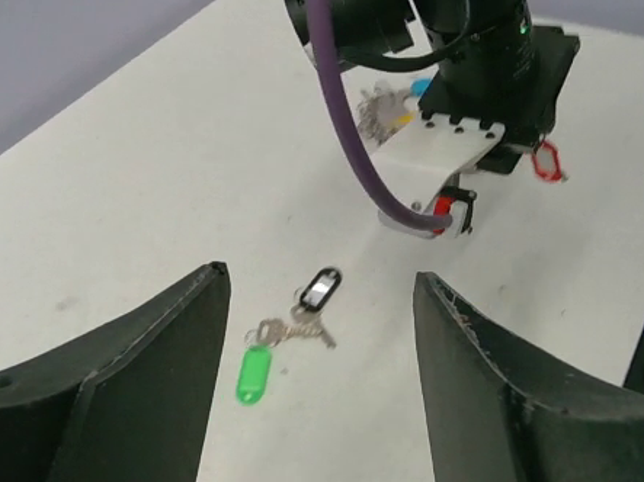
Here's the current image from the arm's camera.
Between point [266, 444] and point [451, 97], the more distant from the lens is point [266, 444].
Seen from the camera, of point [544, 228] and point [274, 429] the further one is point [544, 228].
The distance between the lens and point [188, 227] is 0.570 m.
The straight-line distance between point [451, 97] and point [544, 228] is 0.217 m.
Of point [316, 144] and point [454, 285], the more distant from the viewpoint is point [316, 144].
